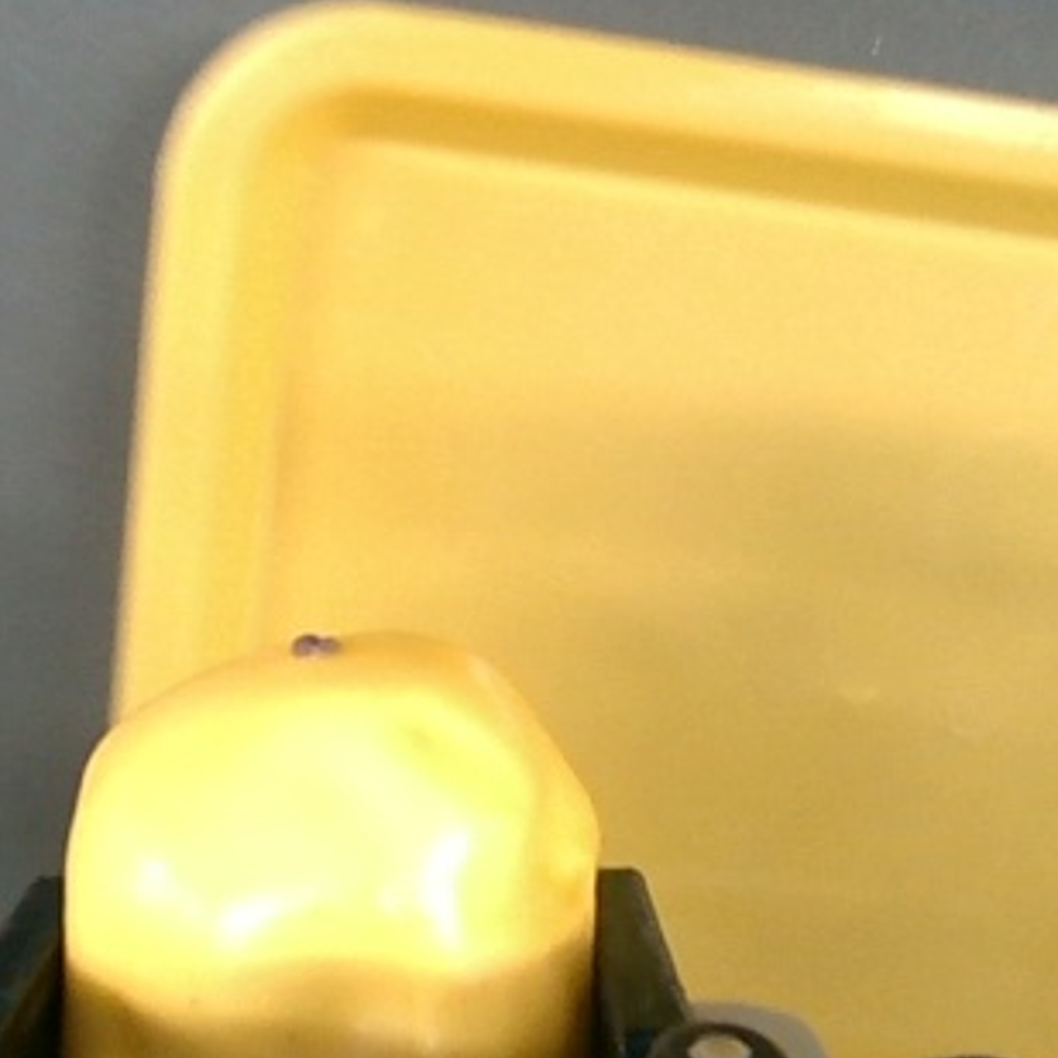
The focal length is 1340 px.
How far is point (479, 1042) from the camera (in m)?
0.121
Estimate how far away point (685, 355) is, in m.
0.283
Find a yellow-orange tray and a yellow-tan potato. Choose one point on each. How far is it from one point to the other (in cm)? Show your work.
Yellow-orange tray: pixel (894, 547), depth ≈ 29.7 cm
Yellow-tan potato: pixel (328, 857), depth ≈ 12.0 cm
Offset across the image ≈ 11.6 cm
Depth offset = 29.7 − 12.0 = 17.7 cm
Straight-line distance = √(offset across the image² + depth offset²) = √(11.6² + 17.7²) = 21.2 cm
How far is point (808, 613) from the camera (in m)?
0.299
